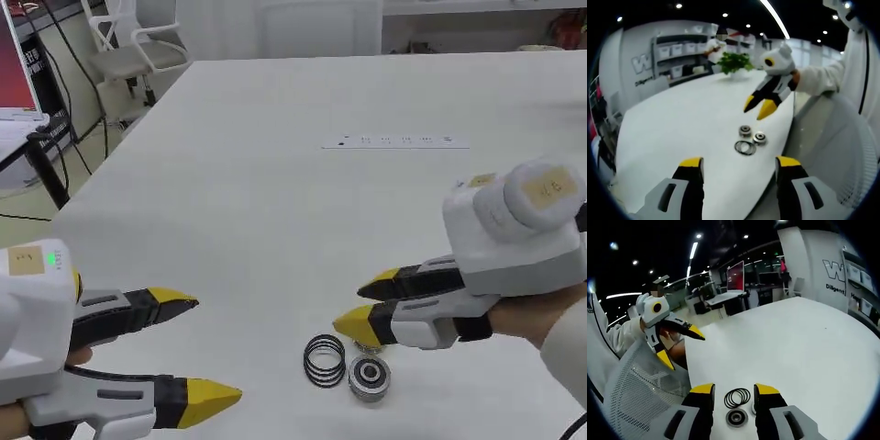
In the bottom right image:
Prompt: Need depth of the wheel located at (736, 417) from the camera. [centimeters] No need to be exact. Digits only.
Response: 13

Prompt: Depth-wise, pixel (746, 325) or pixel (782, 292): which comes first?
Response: pixel (746, 325)

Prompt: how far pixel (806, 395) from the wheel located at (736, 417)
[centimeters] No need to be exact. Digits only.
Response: 16

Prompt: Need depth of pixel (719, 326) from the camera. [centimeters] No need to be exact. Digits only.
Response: 51

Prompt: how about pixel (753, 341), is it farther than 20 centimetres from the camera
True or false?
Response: True.

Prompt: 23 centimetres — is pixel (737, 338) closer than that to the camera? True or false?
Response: False.

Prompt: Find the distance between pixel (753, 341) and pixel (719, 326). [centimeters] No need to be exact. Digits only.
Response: 23

